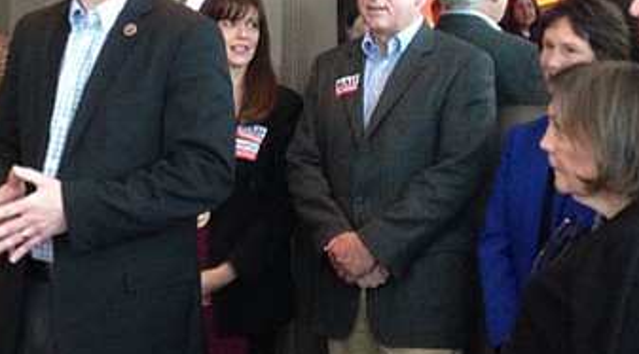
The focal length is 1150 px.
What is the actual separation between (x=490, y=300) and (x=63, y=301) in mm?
1056

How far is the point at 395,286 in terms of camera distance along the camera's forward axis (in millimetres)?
3083

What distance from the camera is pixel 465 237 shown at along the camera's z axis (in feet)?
10.3

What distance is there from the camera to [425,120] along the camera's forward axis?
3085 mm

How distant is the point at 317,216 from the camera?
3.20 meters

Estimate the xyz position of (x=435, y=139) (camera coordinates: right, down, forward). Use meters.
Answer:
(0.31, -0.10, 3.11)

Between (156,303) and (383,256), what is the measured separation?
2.60ft

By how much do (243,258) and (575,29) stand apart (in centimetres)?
121

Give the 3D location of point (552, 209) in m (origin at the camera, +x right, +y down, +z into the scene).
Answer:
(0.55, 0.08, 2.69)

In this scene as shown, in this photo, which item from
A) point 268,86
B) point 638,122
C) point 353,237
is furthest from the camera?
point 268,86

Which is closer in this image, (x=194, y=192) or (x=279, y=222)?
(x=194, y=192)

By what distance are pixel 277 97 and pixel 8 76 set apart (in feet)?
3.67

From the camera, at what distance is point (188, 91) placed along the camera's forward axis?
233cm

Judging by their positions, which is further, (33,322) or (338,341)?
(338,341)

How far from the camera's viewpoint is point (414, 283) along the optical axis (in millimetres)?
3065

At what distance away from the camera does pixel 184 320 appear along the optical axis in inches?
94.4

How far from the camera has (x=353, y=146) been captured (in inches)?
126

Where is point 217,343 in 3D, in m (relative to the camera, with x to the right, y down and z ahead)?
(-0.31, 0.50, 3.46)

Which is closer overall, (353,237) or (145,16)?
(145,16)

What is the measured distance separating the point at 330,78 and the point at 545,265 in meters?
1.50

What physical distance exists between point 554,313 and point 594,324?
9 cm

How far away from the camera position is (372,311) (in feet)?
10.2

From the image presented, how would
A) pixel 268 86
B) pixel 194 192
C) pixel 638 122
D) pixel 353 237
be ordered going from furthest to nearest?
1. pixel 268 86
2. pixel 353 237
3. pixel 194 192
4. pixel 638 122
